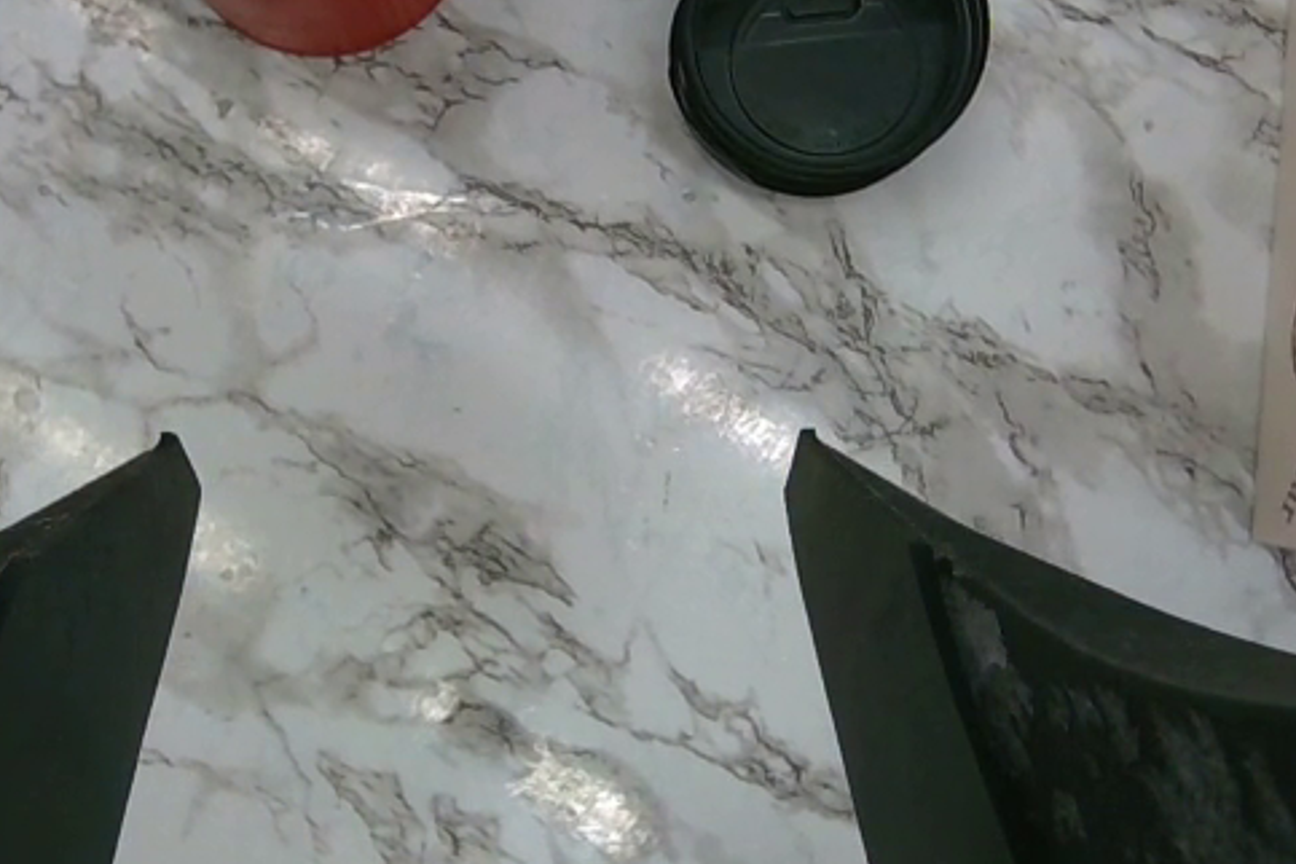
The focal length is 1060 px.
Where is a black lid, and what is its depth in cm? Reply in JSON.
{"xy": [827, 36], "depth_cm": 32.9}
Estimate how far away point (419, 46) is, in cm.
36.8
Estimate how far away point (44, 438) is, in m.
0.365
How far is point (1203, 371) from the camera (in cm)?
35.0
